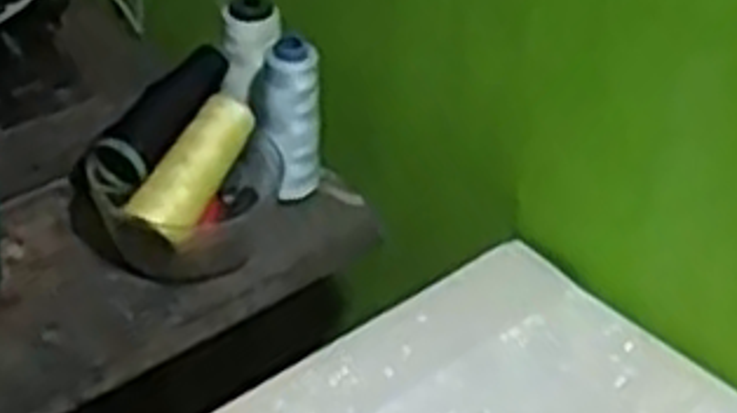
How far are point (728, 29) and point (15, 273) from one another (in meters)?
0.463

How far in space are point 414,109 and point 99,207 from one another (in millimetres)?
242

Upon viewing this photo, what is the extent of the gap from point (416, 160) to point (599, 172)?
0.564ft

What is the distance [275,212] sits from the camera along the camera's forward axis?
0.914 metres

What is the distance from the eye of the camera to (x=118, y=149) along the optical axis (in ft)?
2.851

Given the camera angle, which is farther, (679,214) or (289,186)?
(289,186)

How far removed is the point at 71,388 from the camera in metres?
0.822

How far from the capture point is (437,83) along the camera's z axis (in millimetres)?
962

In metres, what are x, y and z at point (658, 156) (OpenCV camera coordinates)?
(0.166, -0.029, 0.824)

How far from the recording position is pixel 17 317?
33.70 inches

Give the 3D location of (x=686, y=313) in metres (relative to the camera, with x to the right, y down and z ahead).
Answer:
(0.186, 0.062, 0.853)

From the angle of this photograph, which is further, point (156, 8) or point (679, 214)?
point (156, 8)

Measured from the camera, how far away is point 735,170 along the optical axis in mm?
788

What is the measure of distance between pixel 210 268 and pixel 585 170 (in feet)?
0.786

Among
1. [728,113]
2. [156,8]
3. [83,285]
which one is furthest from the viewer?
[156,8]

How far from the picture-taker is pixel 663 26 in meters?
0.788

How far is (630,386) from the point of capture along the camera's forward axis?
82.8 centimetres

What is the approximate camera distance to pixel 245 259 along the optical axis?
2.960 feet

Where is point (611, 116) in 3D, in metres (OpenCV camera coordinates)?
(0.141, -0.053, 0.836)

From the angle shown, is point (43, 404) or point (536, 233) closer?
point (43, 404)

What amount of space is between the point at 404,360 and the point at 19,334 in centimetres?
23.1

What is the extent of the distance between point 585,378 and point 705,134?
0.155 metres

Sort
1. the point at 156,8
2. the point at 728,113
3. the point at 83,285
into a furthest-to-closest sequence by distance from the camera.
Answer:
the point at 156,8 → the point at 83,285 → the point at 728,113
